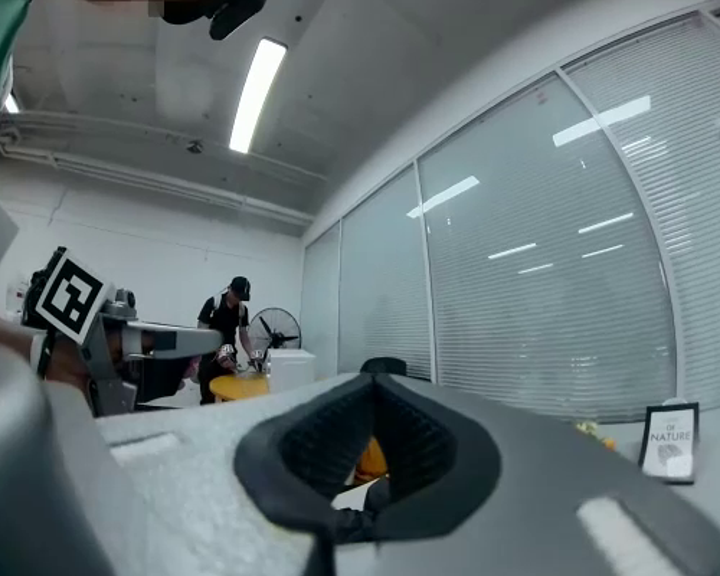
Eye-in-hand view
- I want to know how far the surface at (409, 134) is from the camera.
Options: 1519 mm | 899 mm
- 1519 mm
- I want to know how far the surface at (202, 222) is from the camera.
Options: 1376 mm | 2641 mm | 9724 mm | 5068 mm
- 2641 mm
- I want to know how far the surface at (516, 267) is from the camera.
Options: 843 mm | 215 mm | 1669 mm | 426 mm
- 843 mm
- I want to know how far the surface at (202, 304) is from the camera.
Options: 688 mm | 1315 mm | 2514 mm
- 2514 mm
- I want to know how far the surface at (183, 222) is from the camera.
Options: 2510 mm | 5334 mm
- 2510 mm
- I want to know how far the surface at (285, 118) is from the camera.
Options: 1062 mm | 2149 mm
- 2149 mm
